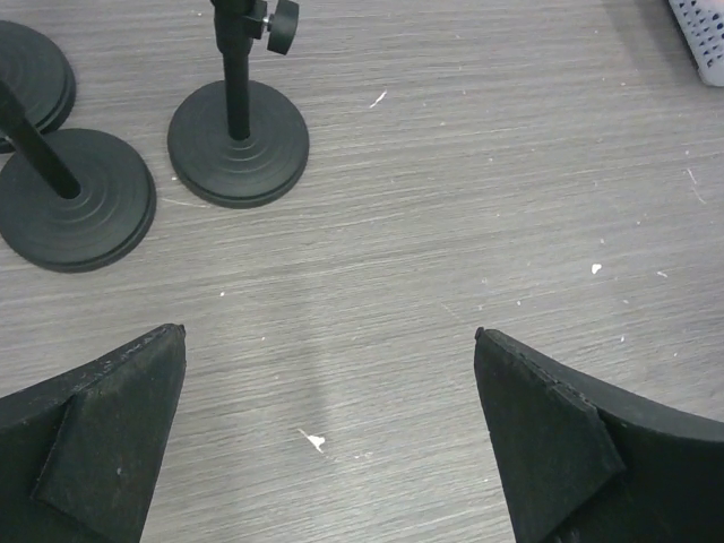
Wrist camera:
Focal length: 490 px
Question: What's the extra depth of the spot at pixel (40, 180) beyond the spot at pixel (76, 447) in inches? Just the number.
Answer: 9.9

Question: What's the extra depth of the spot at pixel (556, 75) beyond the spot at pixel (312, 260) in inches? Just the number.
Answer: 3.9

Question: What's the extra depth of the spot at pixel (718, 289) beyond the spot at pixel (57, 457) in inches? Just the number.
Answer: 14.7

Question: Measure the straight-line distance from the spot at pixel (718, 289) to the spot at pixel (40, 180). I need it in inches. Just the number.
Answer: 22.4

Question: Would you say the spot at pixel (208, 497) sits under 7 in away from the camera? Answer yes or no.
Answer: No

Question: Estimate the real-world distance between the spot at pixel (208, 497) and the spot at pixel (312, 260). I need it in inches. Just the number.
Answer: 7.2

